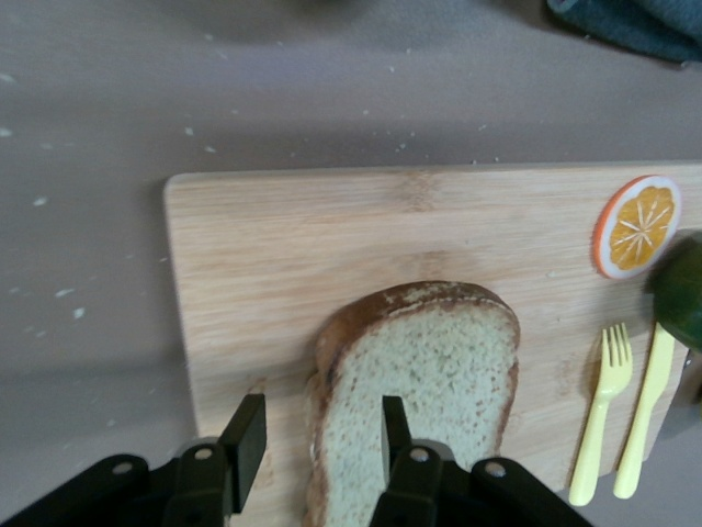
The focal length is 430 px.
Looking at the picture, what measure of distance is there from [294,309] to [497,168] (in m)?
0.11

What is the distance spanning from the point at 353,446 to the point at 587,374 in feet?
0.54

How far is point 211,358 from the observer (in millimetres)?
176

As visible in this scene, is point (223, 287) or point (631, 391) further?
point (631, 391)

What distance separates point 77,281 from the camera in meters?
0.16

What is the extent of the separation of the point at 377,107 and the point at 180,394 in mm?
155

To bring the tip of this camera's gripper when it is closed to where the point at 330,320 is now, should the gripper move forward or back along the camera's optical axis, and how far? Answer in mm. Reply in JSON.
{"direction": "forward", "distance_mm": 24}

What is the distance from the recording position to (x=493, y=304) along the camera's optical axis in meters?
0.19

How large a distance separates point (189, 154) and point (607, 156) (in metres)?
0.21

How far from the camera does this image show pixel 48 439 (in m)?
0.18

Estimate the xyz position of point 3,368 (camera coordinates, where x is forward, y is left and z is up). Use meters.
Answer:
(0.164, 0.137, -0.040)

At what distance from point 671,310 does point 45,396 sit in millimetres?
304

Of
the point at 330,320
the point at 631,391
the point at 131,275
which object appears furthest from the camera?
the point at 631,391

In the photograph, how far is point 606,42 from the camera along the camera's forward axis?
200mm

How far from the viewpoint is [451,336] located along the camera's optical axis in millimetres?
191

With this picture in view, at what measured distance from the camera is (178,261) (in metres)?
0.16

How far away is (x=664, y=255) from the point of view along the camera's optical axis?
24.4 centimetres

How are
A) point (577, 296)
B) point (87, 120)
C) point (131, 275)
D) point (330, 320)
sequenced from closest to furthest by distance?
point (87, 120)
point (131, 275)
point (330, 320)
point (577, 296)

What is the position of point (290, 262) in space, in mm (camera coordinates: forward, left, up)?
(172, 26, 1)

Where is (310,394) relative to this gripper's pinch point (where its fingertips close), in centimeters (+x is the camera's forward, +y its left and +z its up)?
(2.8, 0.9, 0.1)

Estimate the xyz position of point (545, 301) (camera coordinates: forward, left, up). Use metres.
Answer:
(0.228, -0.104, -0.019)

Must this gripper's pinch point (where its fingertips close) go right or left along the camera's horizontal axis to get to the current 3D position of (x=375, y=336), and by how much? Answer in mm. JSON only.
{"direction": "right", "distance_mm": 20}

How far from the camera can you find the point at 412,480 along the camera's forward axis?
0.10m

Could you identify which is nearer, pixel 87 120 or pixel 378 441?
pixel 87 120

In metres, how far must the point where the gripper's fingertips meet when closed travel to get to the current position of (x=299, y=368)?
0.03

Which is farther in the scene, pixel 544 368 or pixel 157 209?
pixel 544 368

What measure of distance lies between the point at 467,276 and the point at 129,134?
154mm
